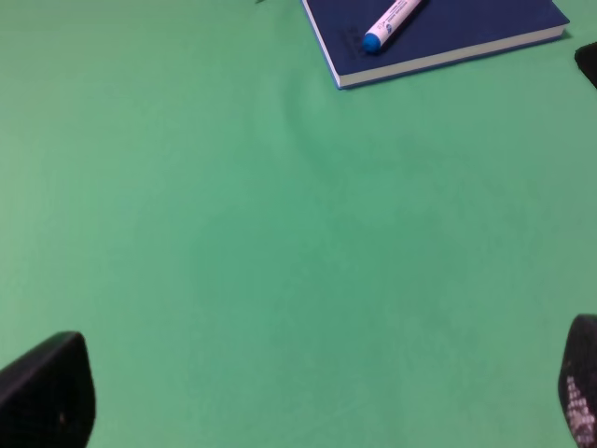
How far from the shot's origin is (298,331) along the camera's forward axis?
0.37 m

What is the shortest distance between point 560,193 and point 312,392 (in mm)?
236

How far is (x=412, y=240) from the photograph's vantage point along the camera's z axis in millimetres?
407

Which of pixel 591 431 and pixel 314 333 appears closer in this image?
pixel 591 431

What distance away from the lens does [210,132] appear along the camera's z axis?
0.47m

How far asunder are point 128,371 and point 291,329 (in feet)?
0.35

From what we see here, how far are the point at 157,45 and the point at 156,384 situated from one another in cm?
31.3

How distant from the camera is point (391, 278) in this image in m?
0.39

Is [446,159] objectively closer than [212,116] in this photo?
Yes

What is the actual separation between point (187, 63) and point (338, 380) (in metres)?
0.31

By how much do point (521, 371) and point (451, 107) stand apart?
0.728ft

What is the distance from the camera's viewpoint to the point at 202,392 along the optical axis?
1.157ft

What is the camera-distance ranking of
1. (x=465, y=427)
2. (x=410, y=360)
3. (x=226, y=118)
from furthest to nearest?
(x=226, y=118) > (x=410, y=360) > (x=465, y=427)

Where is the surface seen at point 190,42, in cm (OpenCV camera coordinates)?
(-9.8, -16.4, 52.4)

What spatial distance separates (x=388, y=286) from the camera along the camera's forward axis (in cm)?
38.8

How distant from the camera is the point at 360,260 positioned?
0.40 meters

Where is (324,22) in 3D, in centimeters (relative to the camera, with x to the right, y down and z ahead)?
(2.4, -18.0, 51.8)

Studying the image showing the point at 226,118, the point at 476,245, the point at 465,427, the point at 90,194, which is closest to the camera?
the point at 465,427

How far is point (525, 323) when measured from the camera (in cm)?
37.2

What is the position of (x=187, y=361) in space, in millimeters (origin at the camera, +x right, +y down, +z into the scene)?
(-70, 90, 363)

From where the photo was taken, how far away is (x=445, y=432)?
337 millimetres

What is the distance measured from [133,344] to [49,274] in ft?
0.28

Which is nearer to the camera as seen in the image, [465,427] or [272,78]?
[465,427]
